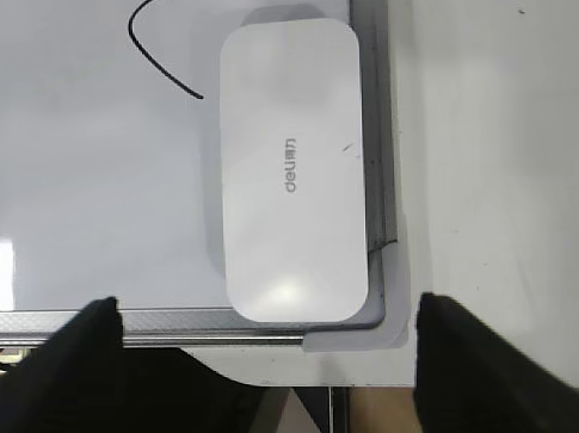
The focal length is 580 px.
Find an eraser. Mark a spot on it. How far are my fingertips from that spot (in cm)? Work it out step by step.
Where the fingertips would meet: pixel (265, 334), depth ≈ 12.1 cm
Eraser: pixel (296, 205), depth ≈ 24.0 cm
Forward = object depth - fingertip depth = 24.0 - 12.1 = 11.9 cm
Right of the fingertips ≈ 1.2 cm
Down from the fingertips ≈ -2.8 cm
Straight-line distance = √(forward² + right² + down²) = √(11.9² + 1.2² + (-2.8)²) = 12.3 cm
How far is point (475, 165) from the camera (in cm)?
27.1
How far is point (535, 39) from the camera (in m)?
0.268
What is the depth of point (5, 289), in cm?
29.2
